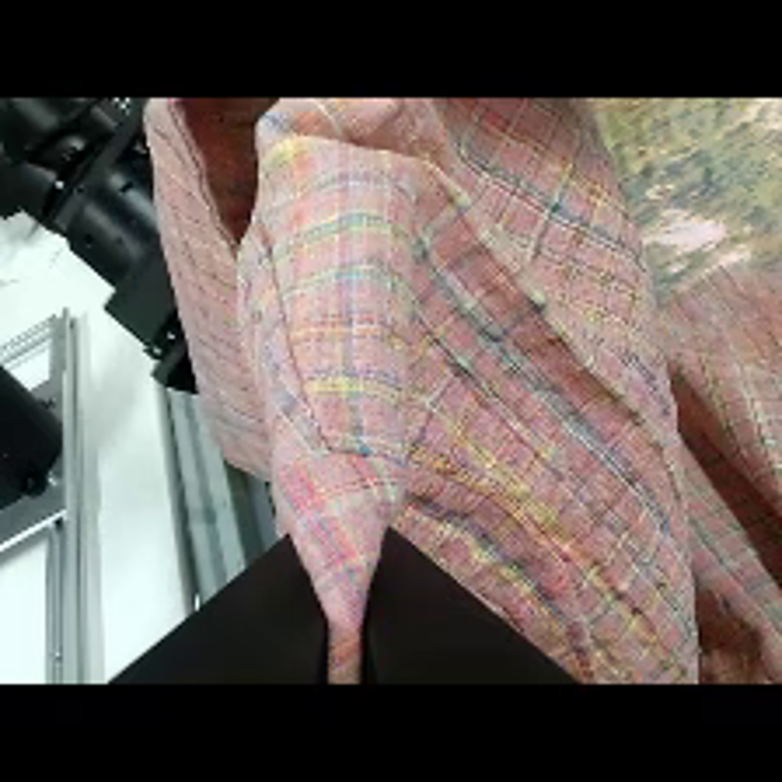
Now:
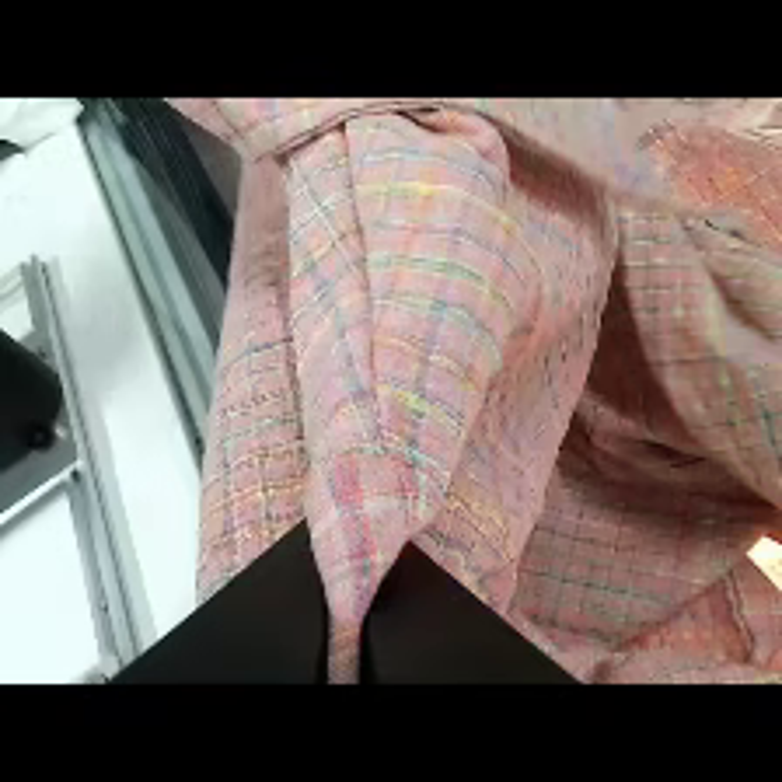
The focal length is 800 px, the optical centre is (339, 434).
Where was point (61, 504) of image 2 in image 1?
[39, 550]
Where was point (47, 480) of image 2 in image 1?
[31, 525]
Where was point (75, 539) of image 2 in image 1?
[45, 587]
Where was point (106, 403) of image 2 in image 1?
[102, 458]
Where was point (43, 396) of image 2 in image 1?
[43, 444]
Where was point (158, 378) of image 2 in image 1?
[154, 440]
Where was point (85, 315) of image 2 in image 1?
[100, 372]
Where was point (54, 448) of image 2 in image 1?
[44, 495]
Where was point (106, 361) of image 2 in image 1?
[110, 418]
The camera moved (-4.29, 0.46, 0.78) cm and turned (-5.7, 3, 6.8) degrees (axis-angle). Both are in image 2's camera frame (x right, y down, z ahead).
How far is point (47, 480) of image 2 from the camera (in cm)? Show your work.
Match in image 1: (31, 525)
Lens distortion: small
Corrected for the turn = (31, 525) rotated by (5.7, -3, -6.8) degrees = (-7, 485)
Parallax in x = -7 − 47 = -54 px
Pixels from centre = -7 − 339 = -346 px
Depth = (focal length × move right − pixels from centre × move ahead) / parallax = (800 × (-4.29) − (-346) × 0.78) / (-54) = (-3432 − (-269.88)) / (-54) = -3162.12 / (-54) = 58.6 cm
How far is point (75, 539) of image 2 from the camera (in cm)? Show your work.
Match in image 1: (45, 587)
Lens distortion: small
Corrected for the turn = (45, 587) rotated by (5.7, -3, -6.8) degrees = (18, 544)
Parallax in x = 18 − 75 = -57 px
Pixels from centre = 18 − 339 = -321 px
Depth = (focal length × move right − pixels from centre × move ahead) / parallax = (800 × (-4.29) − (-321) × 0.78) / (-57) = (-3432 − (-250.38)) / (-57) = -3181.62 / (-57) = 55.8 cm
